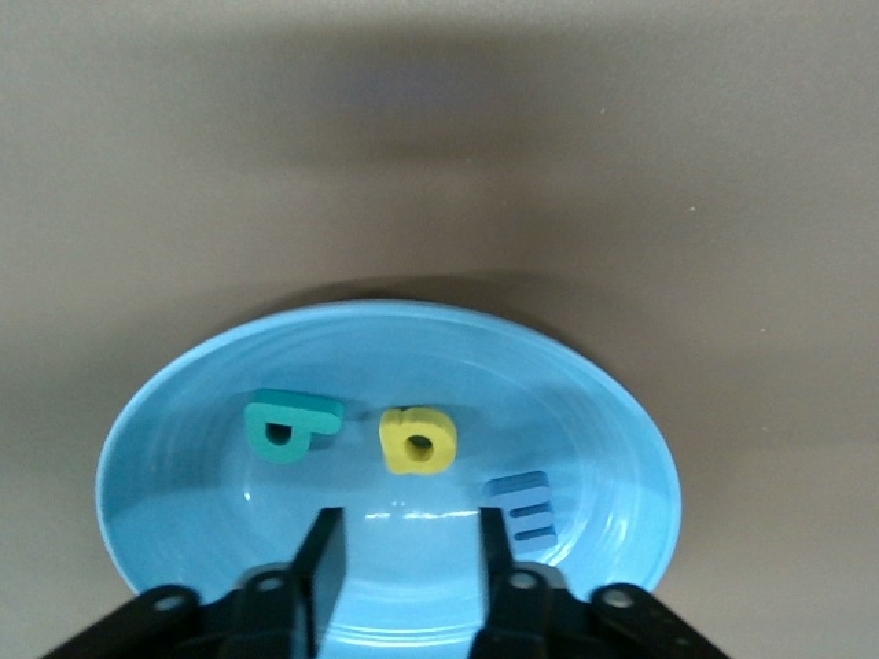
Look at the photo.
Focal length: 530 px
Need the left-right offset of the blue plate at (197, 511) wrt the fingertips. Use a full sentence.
Measured sideways from the fingers, the position of the blue plate at (197, 511) is 3.1 in to the left.
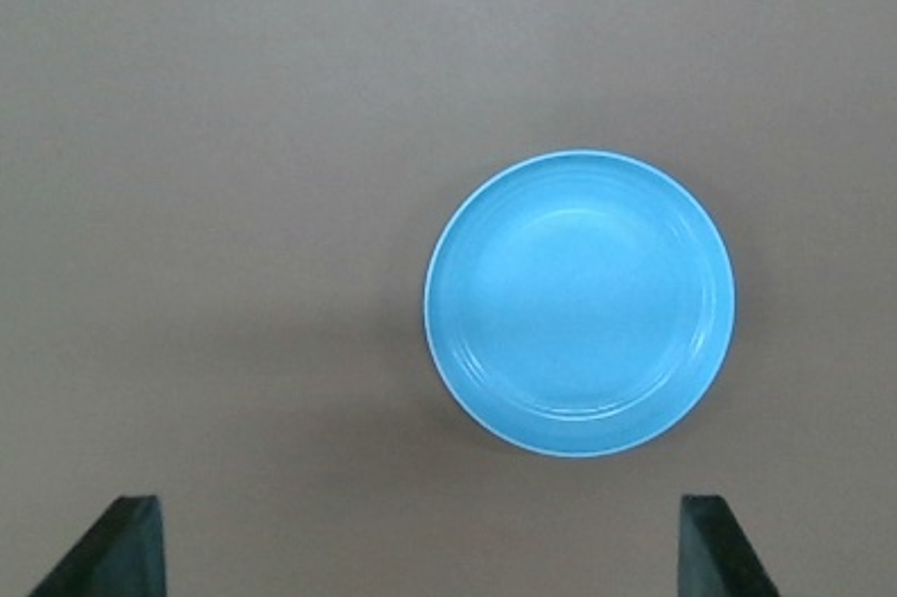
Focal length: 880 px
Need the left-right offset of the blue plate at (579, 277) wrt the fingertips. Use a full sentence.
Measured sideways from the fingers, the position of the blue plate at (579, 277) is 3.0 in to the right.
